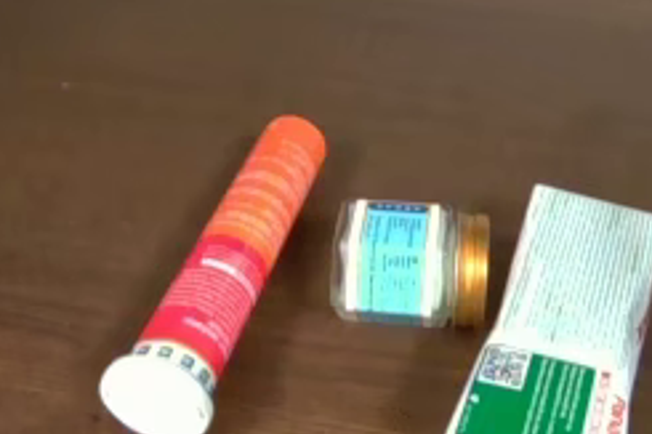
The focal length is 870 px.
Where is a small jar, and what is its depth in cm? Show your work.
Position in the image: (405, 243)
Edges: (335, 259), (486, 268)
Apparent span = √((486 − 335)² + (268 − 259)²) = 151 px
Real span ≈ 5.0 cm
Distance from the camera = focal length × real span / apparent span = 870 × 5.0 / 151 = 28.8 cm
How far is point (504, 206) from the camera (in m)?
0.36
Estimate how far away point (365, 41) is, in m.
0.45
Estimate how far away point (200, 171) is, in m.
0.37
